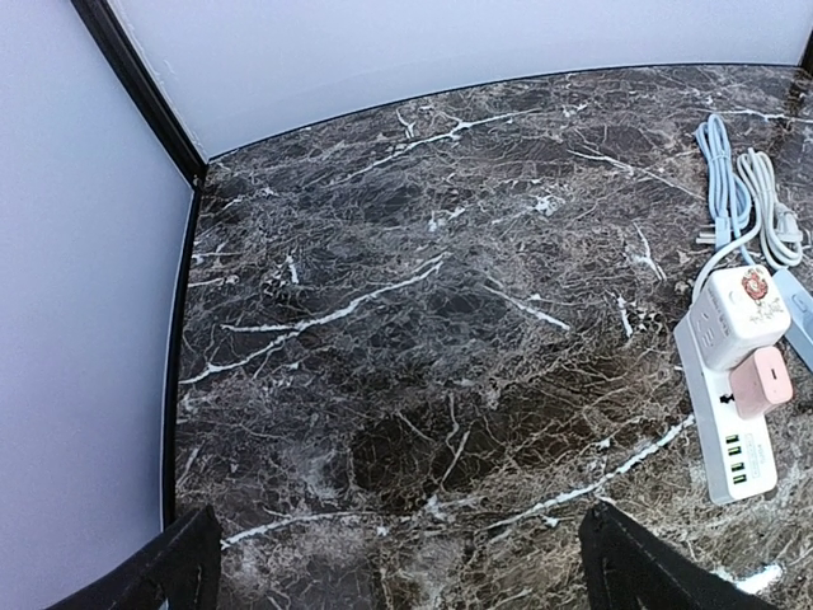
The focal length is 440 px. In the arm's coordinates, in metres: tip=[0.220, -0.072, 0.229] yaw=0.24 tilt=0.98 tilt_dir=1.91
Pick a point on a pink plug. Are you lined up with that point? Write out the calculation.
Pink plug: at (760, 380)
Where the gripper would land if it went straight down: (452, 542)
Gap right in the picture ≈ 0.225 m
Gap up in the picture ≈ 0.069 m
Picture right, in the arm's axes = (cos(yaw), sin(yaw)) = (cos(0.24), sin(0.24)) = (0.971, 0.238)
Picture up, in the arm's axes = (-sin(yaw), cos(yaw)) = (-0.238, 0.971)
Move = gap right × picture right + gap up × picture up = 0.225 × (0.971, 0.238) + 0.069 × (-0.238, 0.971) = (0.202, 0.121) m
Goal = tip + move = (0.220, -0.072) + (0.202, 0.121) = (0.422, 0.049) m
Length of the move = √(0.202² + 0.121²) = 0.235 m
Lined up (within 0.02 m)? 0.235 ≥ 0.02, so no
